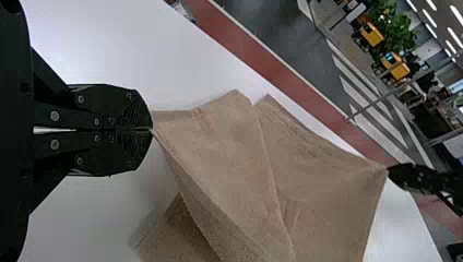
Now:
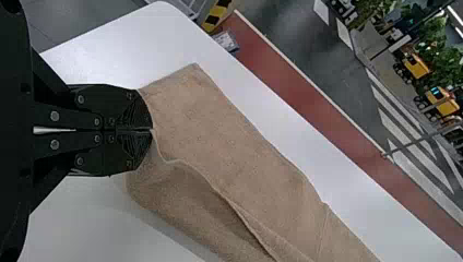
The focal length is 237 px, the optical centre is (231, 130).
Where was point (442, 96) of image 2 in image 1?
[395, 61]
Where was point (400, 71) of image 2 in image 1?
[358, 40]
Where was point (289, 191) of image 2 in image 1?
[234, 135]
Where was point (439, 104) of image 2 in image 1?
[393, 68]
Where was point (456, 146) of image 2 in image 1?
[409, 106]
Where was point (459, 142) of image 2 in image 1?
[411, 102]
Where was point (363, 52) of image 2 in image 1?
[322, 23]
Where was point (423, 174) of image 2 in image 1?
[382, 133]
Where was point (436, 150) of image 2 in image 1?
[392, 111]
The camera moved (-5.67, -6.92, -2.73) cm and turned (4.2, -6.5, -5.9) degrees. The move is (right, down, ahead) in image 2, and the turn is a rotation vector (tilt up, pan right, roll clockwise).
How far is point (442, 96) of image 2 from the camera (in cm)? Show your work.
Same point in image 1: (395, 61)
Lens distortion: small
Without the rotation = (395, 61) rotated by (-4.2, 6.5, 5.9) degrees = (441, 94)
Disparity in y = 94 - 96 = -2 px, too small to triangulate
Depth by eye: about 653.8 cm
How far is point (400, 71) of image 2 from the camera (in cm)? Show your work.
Same point in image 1: (358, 40)
Lens distortion: small
Without the rotation = (358, 40) rotated by (-4.2, 6.5, 5.9) degrees = (400, 69)
Disparity in y = 69 - 71 = -2 px, too small to triangulate
Depth by eye: about 803.3 cm
